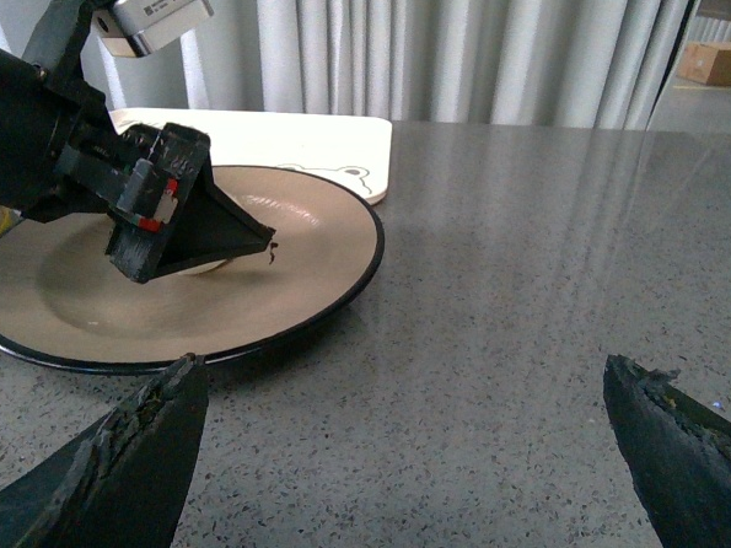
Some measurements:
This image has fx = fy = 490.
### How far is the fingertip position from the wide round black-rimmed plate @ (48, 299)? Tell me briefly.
About 0.229 m from the wide round black-rimmed plate @ (48, 299).

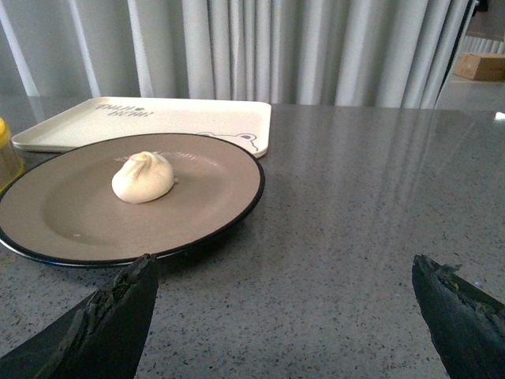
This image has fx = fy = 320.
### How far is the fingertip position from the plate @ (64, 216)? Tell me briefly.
About 0.245 m from the plate @ (64, 216).

